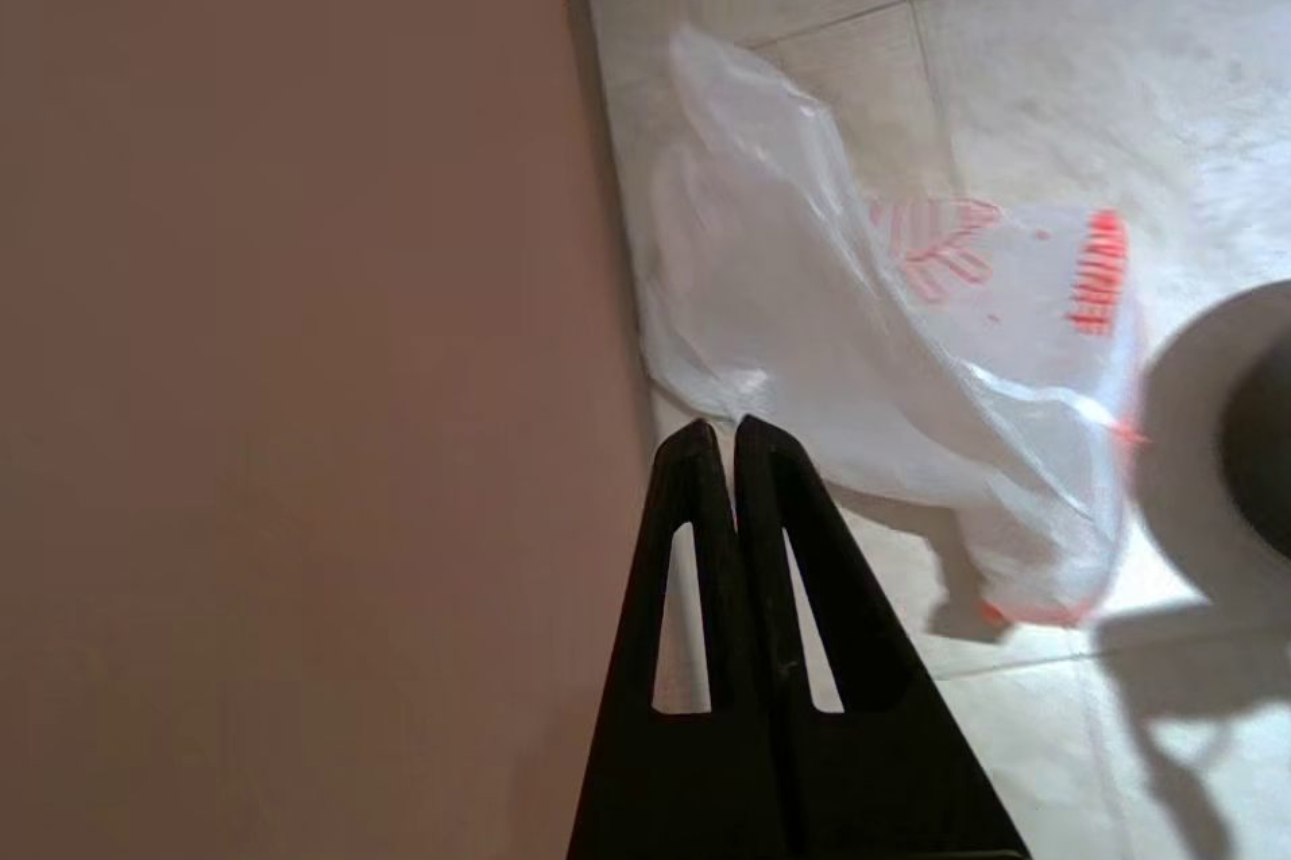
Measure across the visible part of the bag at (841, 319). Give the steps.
True size ≈ 36.3 cm
Opposite edges: (657, 238), (1131, 447)
Size in the image = √((1131 − 657)² + (447 − 238)²) = 518 px
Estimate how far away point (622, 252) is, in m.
0.84
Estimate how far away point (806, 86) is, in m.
0.84
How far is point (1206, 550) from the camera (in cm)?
65.3
